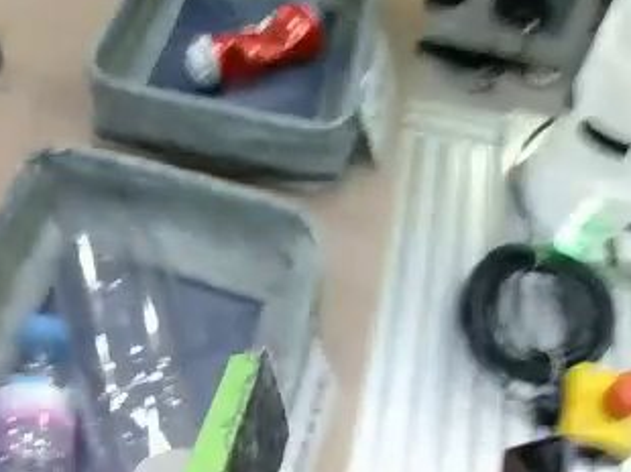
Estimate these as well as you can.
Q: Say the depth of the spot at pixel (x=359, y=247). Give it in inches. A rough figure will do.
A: In this image, the depth of the spot at pixel (x=359, y=247) is roughly 24in.
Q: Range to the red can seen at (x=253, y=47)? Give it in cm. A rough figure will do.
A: The camera is separated from the red can seen at (x=253, y=47) by 66cm.
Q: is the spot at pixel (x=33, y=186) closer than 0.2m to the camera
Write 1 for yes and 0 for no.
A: 0
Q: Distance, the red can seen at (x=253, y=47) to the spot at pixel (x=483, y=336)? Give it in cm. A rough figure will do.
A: A straight line from the red can seen at (x=253, y=47) to the spot at pixel (x=483, y=336) would be 35cm long.
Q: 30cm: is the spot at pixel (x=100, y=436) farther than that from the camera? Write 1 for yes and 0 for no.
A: 1
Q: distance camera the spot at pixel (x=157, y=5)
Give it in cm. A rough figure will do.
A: In this image, the depth of the spot at pixel (x=157, y=5) is roughly 71cm.
